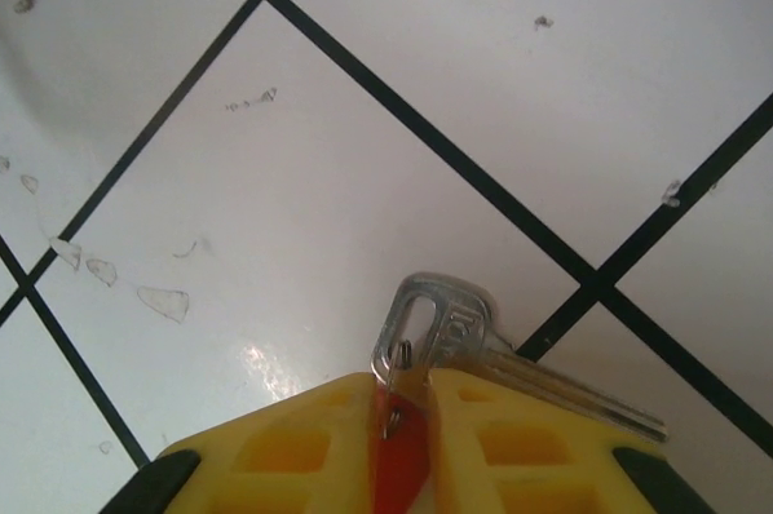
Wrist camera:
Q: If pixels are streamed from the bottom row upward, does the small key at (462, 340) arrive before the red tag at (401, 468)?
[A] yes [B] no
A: B
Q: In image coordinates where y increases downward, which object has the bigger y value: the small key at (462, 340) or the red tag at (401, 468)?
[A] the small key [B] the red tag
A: B
